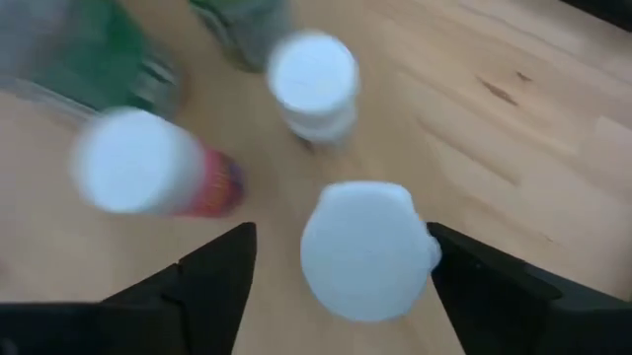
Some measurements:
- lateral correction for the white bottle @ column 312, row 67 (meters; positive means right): -0.01
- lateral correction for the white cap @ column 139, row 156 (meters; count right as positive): -0.07
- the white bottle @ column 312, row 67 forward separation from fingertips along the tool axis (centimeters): 3
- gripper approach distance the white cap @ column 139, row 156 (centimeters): 1
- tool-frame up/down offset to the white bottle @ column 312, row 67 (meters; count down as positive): -0.05
